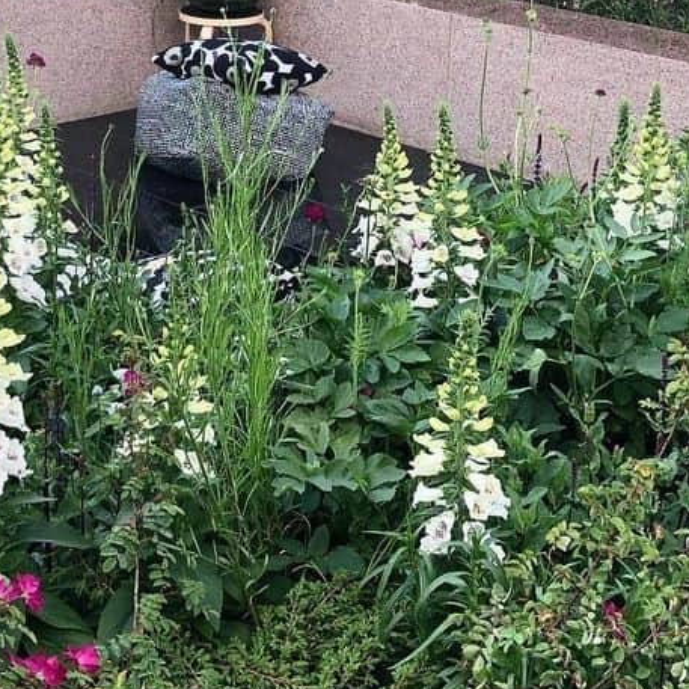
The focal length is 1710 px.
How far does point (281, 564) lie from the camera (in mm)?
2676

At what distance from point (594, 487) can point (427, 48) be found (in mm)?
4487

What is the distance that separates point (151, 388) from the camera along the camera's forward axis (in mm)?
2527

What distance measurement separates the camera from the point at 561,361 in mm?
2931

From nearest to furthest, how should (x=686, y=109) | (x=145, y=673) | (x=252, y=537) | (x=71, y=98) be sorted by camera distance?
1. (x=145, y=673)
2. (x=252, y=537)
3. (x=686, y=109)
4. (x=71, y=98)

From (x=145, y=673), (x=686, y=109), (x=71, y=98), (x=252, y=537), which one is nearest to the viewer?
(x=145, y=673)

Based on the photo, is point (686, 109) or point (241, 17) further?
point (241, 17)

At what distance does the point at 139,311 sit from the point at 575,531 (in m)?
0.98

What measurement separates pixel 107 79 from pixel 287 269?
3062 millimetres

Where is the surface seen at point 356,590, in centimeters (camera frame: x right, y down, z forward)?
(2, 37, 256)

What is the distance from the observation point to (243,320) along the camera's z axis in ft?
9.39

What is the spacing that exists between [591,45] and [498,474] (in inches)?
150

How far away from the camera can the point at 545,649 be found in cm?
221

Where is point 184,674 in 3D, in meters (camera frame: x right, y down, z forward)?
(-0.23, 0.48, 2.47)

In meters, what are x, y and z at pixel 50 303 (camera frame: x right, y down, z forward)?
(-0.52, -0.07, 2.98)

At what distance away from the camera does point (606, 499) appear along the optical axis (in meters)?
2.34

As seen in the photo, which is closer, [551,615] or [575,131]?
[551,615]

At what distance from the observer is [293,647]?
2.47m

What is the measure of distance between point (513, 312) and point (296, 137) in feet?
8.06

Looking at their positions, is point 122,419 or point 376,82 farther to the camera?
point 376,82

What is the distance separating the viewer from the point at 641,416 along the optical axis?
9.82 ft

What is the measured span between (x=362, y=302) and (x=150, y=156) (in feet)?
7.97

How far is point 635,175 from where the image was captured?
3173 millimetres
